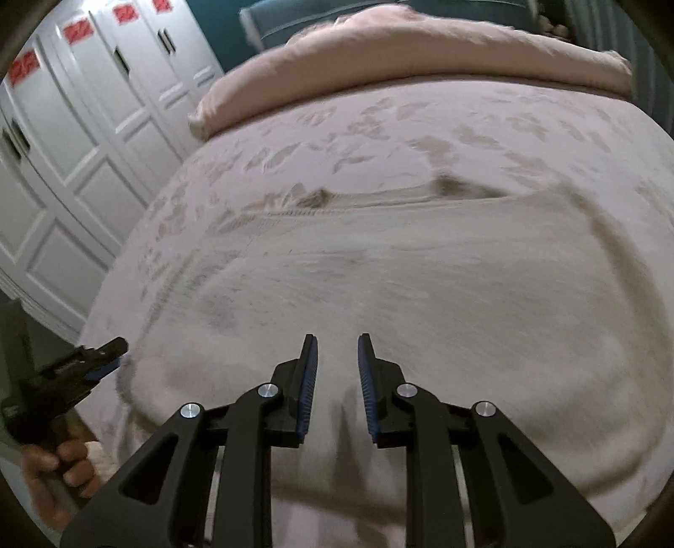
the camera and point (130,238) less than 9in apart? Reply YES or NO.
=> NO
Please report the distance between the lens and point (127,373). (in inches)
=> 9.5in
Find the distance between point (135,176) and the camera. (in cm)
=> 99.2cm
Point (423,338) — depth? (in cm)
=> 16.5cm
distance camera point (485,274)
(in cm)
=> 17.5cm
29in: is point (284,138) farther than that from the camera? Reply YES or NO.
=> NO
